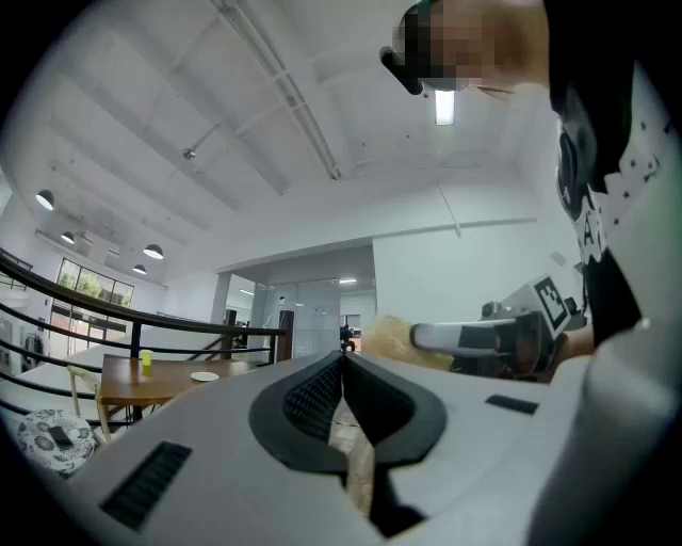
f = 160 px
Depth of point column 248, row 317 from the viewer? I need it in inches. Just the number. 169.4
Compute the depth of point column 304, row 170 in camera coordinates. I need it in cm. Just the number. 263.5
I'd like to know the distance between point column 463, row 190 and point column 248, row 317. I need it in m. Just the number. 5.643
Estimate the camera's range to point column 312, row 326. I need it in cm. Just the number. 402.7
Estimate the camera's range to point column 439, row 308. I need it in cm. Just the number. 152.0
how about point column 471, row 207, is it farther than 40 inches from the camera Yes.
